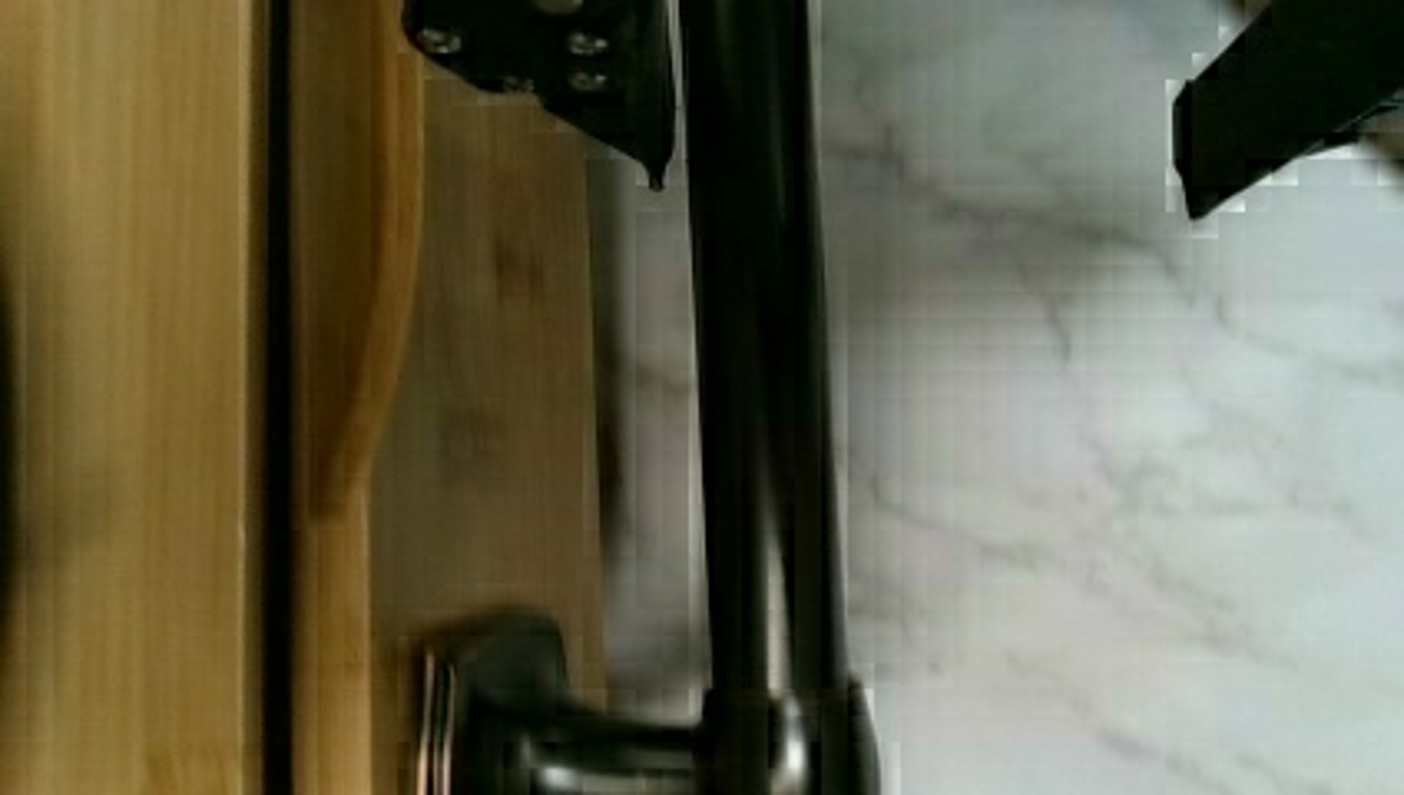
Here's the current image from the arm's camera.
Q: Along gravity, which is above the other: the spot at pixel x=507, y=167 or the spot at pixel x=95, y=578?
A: Of the spot at pixel x=507, y=167 and the spot at pixel x=95, y=578, the spot at pixel x=95, y=578 is higher.
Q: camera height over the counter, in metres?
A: The camera is 0.247 m above the counter.
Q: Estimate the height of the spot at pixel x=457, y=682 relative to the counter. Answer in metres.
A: Relative to the counter, the height of the spot at pixel x=457, y=682 is 0.105 m.
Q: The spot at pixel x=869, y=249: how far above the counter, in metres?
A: The spot at pixel x=869, y=249 is 0.000 m above the counter.
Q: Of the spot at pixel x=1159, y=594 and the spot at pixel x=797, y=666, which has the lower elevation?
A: Of the spot at pixel x=1159, y=594 and the spot at pixel x=797, y=666, the spot at pixel x=1159, y=594 is lower.
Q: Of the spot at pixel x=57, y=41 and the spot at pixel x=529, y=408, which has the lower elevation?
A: Of the spot at pixel x=57, y=41 and the spot at pixel x=529, y=408, the spot at pixel x=529, y=408 is lower.
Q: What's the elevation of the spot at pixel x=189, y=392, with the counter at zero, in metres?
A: Relative to the counter, the height of the spot at pixel x=189, y=392 is 0.132 m.
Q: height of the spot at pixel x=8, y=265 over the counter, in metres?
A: Relative to the counter, the height of the spot at pixel x=8, y=265 is 0.133 m.
